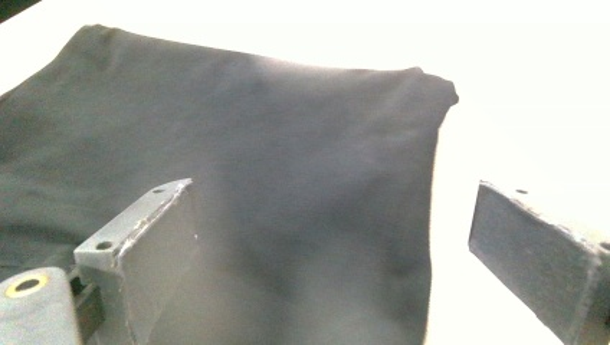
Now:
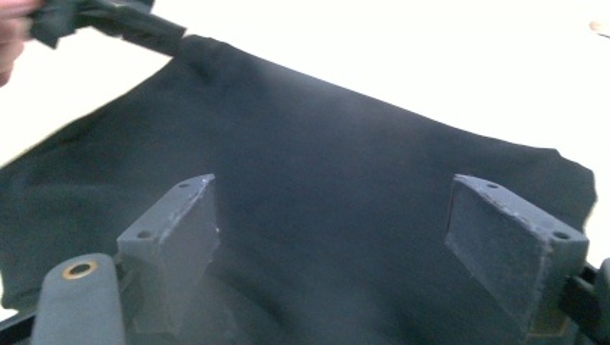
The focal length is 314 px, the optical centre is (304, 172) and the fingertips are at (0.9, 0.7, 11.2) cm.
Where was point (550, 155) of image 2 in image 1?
[414, 74]
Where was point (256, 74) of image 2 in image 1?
[149, 52]
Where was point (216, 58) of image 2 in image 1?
[107, 44]
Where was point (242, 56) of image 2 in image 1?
[133, 38]
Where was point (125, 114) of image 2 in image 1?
[16, 110]
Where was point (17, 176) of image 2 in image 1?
out of view
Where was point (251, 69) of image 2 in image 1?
[143, 49]
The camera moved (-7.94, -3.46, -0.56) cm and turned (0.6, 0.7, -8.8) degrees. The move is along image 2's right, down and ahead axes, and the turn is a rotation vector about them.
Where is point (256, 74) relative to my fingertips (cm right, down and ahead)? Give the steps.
Match in image 1: (149, 52)
Lens distortion: small
Corrected for the turn = (149, 52) rotated by (-0.6, -0.7, 8.8) degrees = (165, 32)
Shift in x = 165 - 256 = -91 px
Pixels from centre = 165 - 304 = -139 px
Depth = (focal length · move right - pixels from centre · move ahead) / shift = (314 · (-7.94) - (-139) · (-0.56)) / (-91) = (-2493.16 - 77.84) / (-91) = -2571 / (-91) = 28.3 cm
Right of the camera = (x - centre x) · depth / focal length = (256 - 304) · 28.3 / 314 = -4.3 cm
Down from the camera = (y - centre y) · depth / focal length = (74 - 172) · 28.3 / 314 = -8.8 cm
Offset = (right, down, depth) - fingertips = (-4.3, -8.8, 28.3) - (0.9, 0.7, 11.2) = (-5.2, -9.5, 17.1) cm
Between the fingers? no
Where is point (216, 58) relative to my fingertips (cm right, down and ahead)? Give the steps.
Match in image 1: (107, 44)
Lens distortion: small
Corrected for the turn = (107, 44) rotated by (-0.6, -0.7, 8.8) degrees = (124, 18)
Shift in x = 124 - 216 = -92 px
Pixels from centre = 124 - 304 = -180 px
Depth = (focal length · move right - pixels from centre · move ahead) / shift = (314 · (-7.94) - (-180) · (-0.56)) / (-92) = (-2493.16 - 100.8) / (-92) = -2593.96 / (-92) = 28.2 cm
Right of the camera = (x - centre x) · depth / focal length = (216 - 304) · 28.2 / 314 = -7.9 cm
Down from the camera = (y - centre y) · depth / focal length = (58 - 172) · 28.2 / 314 = -10.2 cm
Offset = (right, down, depth) - fingertips = (-7.9, -10.2, 28.2) - (0.9, 0.7, 11.2) = (-8.8, -10.9, 17.0) cm
Between the fingers? no
